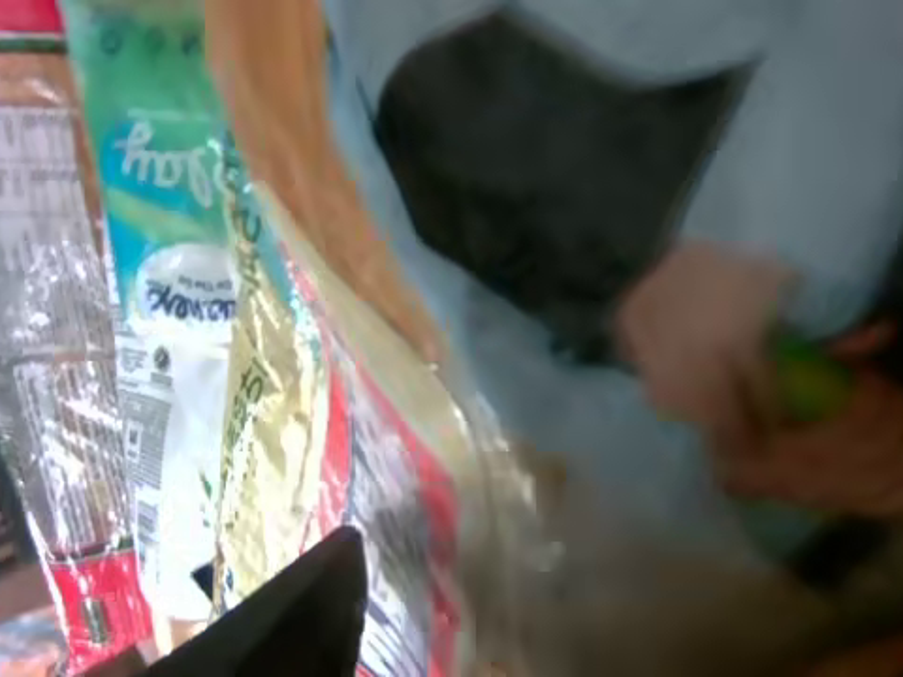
The fingertips would draw level with the packet at (136, 44) after a forward move of 6.0 cm.
To aim the arm at the packet at (136, 44), jog it 7.8 cm left and 7.4 cm up.
